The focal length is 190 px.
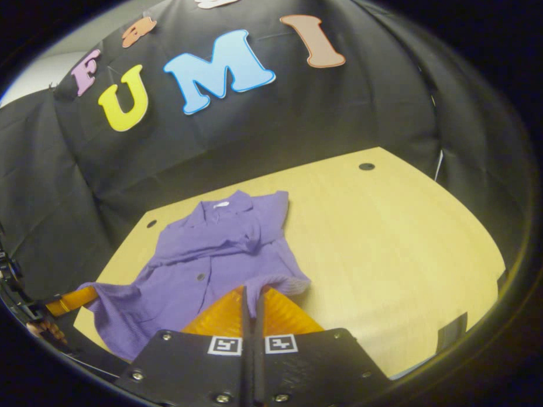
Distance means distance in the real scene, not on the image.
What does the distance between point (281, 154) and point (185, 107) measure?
16.16 inches

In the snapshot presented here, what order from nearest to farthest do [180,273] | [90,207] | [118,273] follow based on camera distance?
[180,273] < [118,273] < [90,207]

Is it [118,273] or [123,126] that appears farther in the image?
[123,126]

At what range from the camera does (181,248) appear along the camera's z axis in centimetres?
40.6

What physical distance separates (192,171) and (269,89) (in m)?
0.463

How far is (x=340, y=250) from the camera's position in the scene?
0.335 metres

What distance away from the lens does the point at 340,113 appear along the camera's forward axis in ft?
1.868

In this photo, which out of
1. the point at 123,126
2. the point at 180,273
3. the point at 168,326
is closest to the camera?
the point at 168,326

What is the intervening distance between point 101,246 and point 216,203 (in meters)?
0.918

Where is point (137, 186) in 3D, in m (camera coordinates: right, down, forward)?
(-0.633, -0.094, 0.729)

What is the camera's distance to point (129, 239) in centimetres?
60.0

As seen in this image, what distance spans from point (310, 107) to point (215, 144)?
1.221 ft

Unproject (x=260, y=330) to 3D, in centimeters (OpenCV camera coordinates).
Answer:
(-0.3, 7.5, 7.6)

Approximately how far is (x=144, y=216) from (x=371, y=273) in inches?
36.59

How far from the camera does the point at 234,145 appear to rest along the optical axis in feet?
2.091

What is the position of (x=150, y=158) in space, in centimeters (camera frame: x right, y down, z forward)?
(-51.1, -22.2, 65.9)

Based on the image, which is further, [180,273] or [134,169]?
[134,169]

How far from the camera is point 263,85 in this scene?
0.494 metres

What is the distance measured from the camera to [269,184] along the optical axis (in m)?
0.650

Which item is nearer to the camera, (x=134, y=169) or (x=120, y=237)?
(x=134, y=169)

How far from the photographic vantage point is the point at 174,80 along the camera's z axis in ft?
1.559

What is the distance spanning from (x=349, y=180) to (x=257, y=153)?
340mm

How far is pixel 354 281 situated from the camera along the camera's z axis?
26.8cm
